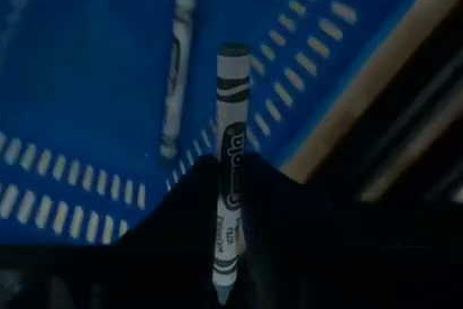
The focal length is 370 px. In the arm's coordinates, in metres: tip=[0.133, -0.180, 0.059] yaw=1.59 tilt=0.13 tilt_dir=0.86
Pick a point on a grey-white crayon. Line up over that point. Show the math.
Grey-white crayon: pixel (230, 129)
Where the gripper would land: (209, 90)
Gap right in the picture ≈ -0.002 m
Gap up in the picture ≈ 0.016 m (as if seen from straight overhead; perspective puts the point's pixel below the landing spot)
Picture right, in the arm's axes = (cos(yaw), sin(yaw)) = (cos(1.59), sin(1.59)) = (-0.019, 1.000)
Picture up, in the arm's axes = (-sin(yaw), cos(yaw)) = (-1.000, -0.019)
Move = gap right × picture right + gap up × picture up = -0.002 × (-0.019, 1.000) + 0.016 × (-1.000, -0.019) = (-0.016, -0.002) m
New position = tip + move = (0.133, -0.180) + (-0.016, -0.002) = (0.117, -0.182) m
Length of the move = √((-0.016)² + (-0.002)²) = 0.016 m
Already lined up (within 0.02 m)? 0.016 < 0.02, so yes
